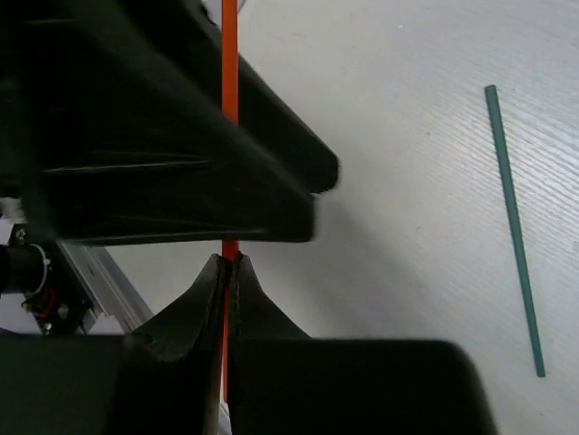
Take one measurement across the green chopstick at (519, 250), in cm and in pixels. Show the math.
Actual size ≈ 19.0 cm
Endpoints: (489, 85), (543, 377)
Size in pixels = √((543 − 489)² + (377 − 85)²) = 297 px
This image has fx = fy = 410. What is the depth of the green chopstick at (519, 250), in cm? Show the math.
Distance from the camera = focal length × actual size ÷ size in pixels = 410 × 19.0 ÷ 297 = 26.2 cm
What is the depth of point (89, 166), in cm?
11.8
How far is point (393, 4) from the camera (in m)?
0.321
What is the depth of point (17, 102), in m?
0.107
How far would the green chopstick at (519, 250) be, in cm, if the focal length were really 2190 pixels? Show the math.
Distance from the camera = focal length × actual size ÷ size in pixels = 2190 × 19.0 ÷ 297 = 140.1 cm
